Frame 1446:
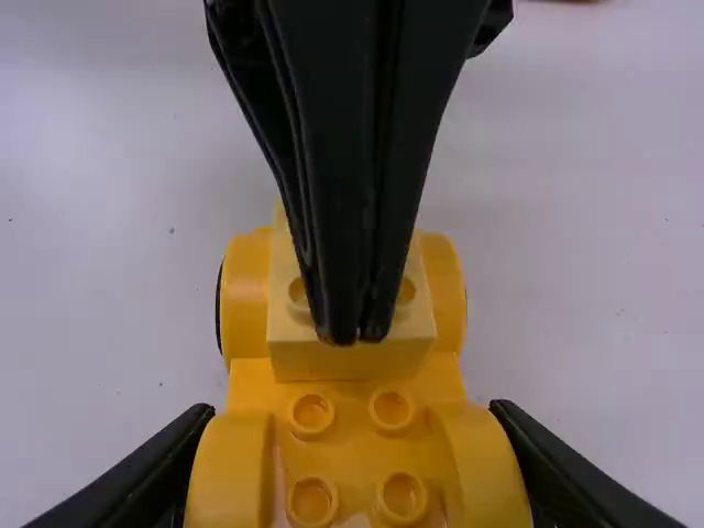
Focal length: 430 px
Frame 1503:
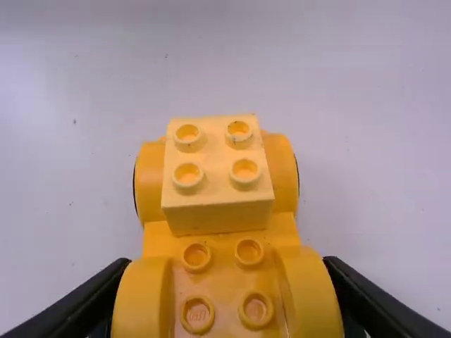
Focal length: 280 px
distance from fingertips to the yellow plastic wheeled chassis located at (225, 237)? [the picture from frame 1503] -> 1.8 cm
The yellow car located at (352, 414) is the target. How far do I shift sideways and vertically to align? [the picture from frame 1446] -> left: 0.1 cm; up: 0.8 cm
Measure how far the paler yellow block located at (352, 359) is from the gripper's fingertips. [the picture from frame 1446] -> 1.9 cm
